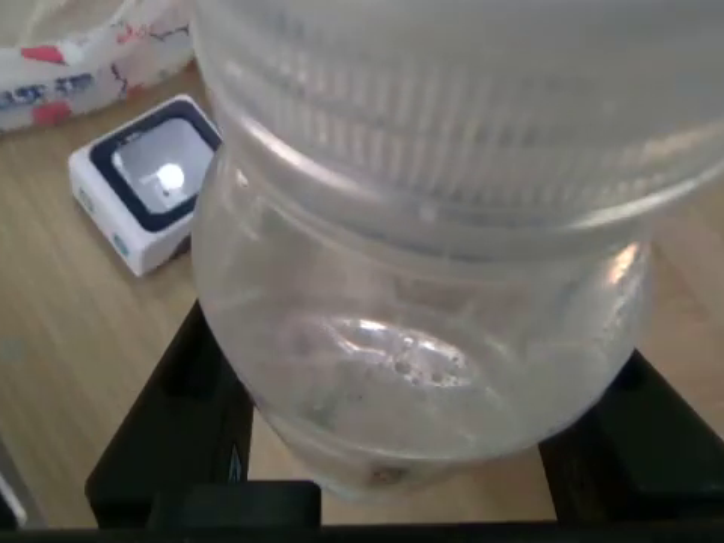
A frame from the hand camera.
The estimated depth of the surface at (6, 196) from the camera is 374 millimetres.
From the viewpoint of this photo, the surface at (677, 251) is 248 millimetres away.
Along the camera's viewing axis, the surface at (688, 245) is 244 millimetres out.
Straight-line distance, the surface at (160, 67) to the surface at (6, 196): 166 millimetres.
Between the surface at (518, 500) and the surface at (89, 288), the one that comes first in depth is the surface at (89, 288).
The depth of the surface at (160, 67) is 418 millimetres.
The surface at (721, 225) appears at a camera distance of 246 millimetres.
